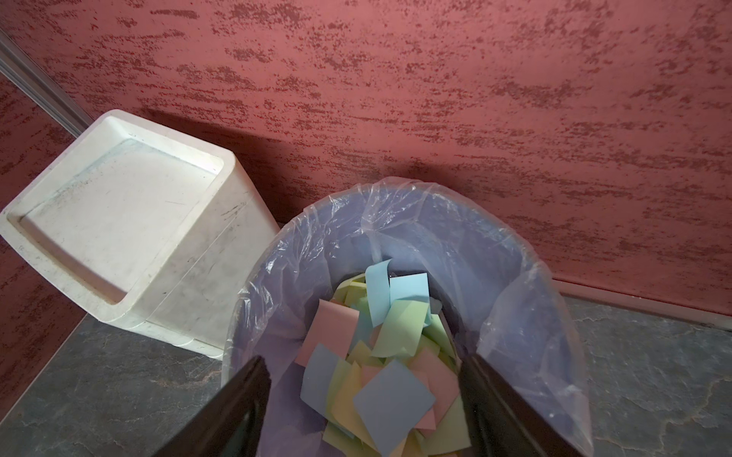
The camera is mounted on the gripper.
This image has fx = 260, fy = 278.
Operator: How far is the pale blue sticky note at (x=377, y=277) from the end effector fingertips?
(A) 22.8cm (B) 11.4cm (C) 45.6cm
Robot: A
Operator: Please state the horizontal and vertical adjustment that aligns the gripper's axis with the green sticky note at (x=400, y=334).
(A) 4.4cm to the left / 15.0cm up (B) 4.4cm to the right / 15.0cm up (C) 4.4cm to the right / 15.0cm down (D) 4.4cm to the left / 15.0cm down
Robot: C
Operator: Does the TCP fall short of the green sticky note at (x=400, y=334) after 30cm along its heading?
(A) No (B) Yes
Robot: A
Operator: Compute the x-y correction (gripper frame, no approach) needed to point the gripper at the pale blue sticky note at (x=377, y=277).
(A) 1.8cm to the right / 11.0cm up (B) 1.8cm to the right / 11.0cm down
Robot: B
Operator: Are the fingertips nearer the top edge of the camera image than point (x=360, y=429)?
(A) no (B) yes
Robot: B
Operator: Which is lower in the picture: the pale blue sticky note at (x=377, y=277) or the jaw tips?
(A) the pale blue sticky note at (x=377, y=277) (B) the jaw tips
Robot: B
